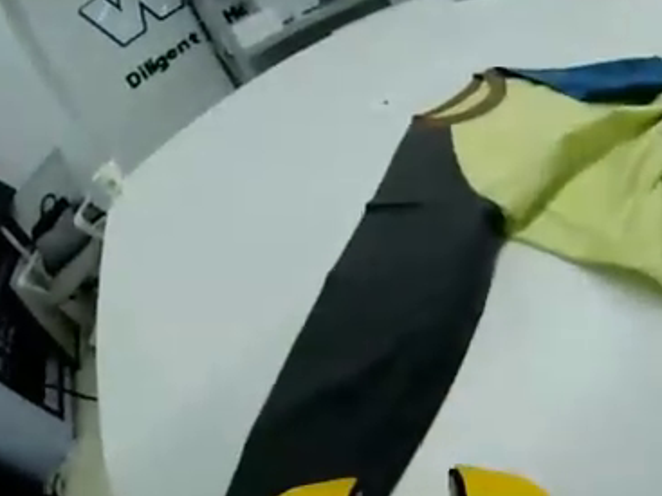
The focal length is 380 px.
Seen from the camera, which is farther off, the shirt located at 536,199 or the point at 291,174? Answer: The point at 291,174
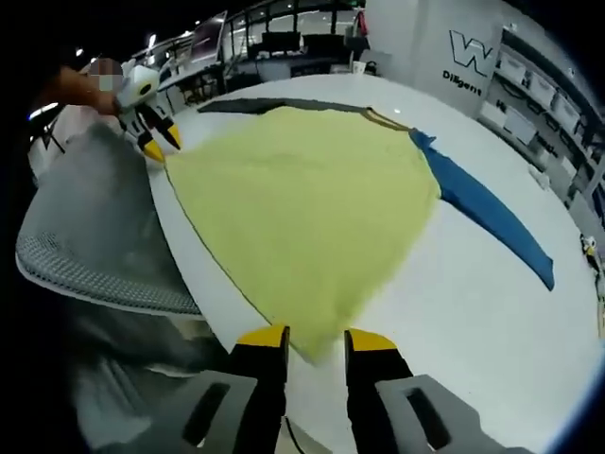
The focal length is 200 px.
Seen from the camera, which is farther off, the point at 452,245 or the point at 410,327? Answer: The point at 452,245
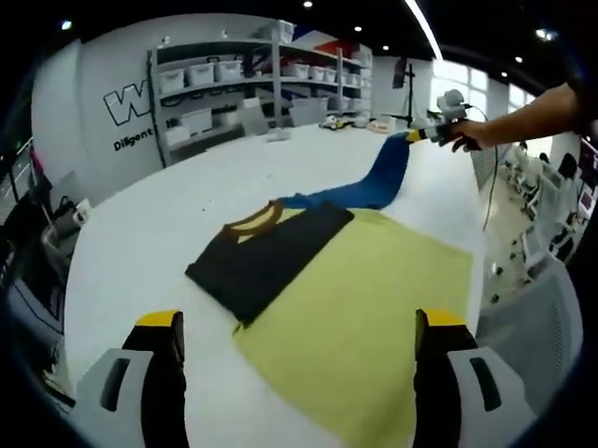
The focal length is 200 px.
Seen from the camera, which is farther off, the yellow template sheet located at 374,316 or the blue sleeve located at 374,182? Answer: The blue sleeve
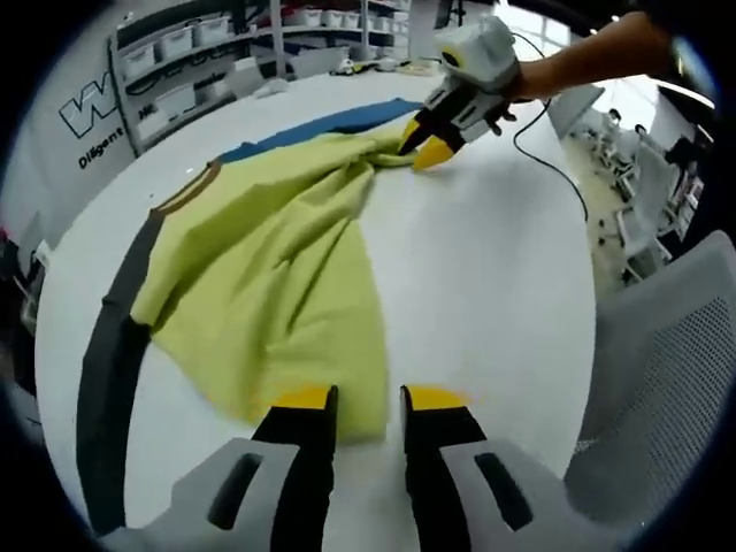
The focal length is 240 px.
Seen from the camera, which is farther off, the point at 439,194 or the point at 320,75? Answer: The point at 320,75
